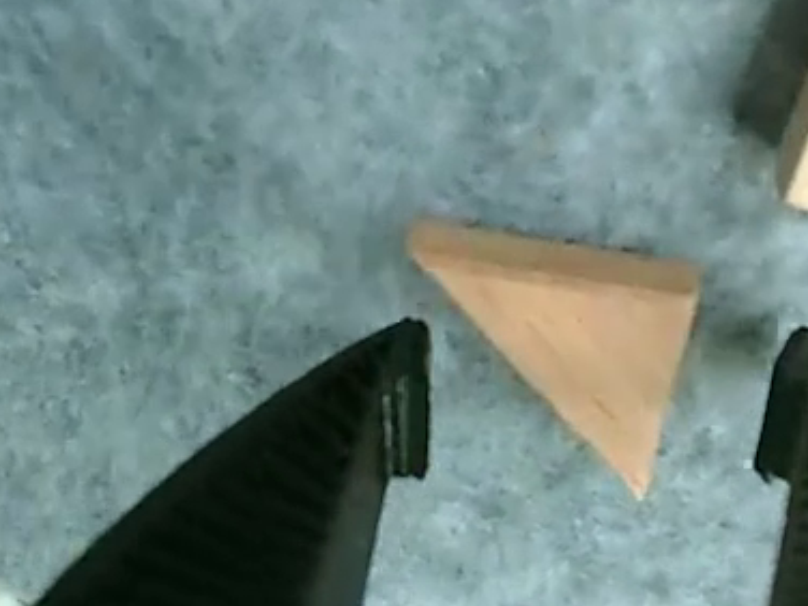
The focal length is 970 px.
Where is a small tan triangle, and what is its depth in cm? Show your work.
Location: (566, 308)
Edges: (517, 369), (638, 253)
Span in pixels = √((638 − 517)² + (369 − 253)²) = 168 px
True span ≈ 2.1 cm
Distance = focal length × true span / span in pixels = 970 × 2.1 / 168 = 12.1 cm
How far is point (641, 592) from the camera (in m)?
0.151
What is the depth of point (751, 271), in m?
0.119
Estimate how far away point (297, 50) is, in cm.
11.2
